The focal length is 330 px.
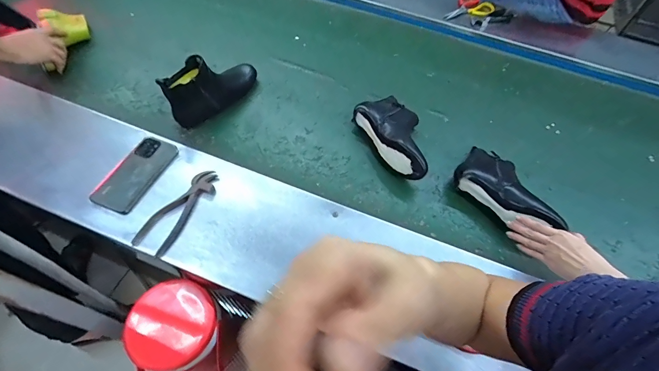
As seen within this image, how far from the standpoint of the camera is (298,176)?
2.414ft

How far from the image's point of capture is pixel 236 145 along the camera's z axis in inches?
30.63

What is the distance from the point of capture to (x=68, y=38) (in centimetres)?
88.9

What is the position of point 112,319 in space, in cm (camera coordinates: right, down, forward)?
(-39.7, 24.5, 61.4)

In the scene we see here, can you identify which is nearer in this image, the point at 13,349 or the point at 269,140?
the point at 269,140

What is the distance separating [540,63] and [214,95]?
3.136 ft

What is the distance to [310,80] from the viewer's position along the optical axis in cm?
90.0

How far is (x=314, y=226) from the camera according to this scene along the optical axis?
2.080 ft

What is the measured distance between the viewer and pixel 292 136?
2.622 feet

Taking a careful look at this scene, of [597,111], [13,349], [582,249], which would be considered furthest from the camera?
[13,349]

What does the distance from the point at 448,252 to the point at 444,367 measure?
0.203 m

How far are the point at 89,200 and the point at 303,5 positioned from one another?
2.847 feet

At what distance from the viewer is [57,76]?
0.868 m

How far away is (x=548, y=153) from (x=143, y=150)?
100.2 centimetres

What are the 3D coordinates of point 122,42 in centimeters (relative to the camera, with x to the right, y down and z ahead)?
(-58.6, -40.6, 96.0)

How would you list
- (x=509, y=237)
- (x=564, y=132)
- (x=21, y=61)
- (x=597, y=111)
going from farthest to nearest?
(x=597, y=111) → (x=564, y=132) → (x=21, y=61) → (x=509, y=237)

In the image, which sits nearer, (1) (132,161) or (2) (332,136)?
(1) (132,161)

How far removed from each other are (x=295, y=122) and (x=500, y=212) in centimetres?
51.2

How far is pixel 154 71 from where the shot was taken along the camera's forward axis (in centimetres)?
88.0

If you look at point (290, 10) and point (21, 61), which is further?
point (290, 10)

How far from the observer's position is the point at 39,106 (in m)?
0.780

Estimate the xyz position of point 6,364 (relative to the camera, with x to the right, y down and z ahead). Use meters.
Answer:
(-1.058, 0.588, 1.111)

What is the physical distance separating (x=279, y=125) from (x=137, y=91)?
36.7 cm
